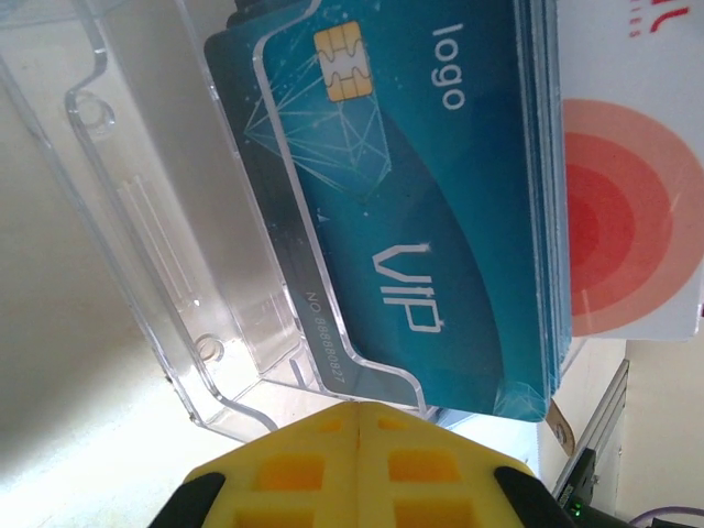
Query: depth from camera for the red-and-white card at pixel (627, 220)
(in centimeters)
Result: 8.3 cm
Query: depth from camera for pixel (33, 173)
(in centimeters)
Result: 8.2 cm
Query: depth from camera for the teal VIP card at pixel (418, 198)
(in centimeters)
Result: 7.6 cm
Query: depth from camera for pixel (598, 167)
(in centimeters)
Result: 8.0 cm
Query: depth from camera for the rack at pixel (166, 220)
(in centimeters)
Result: 10.2 cm
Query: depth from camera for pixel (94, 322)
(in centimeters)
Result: 9.3 cm
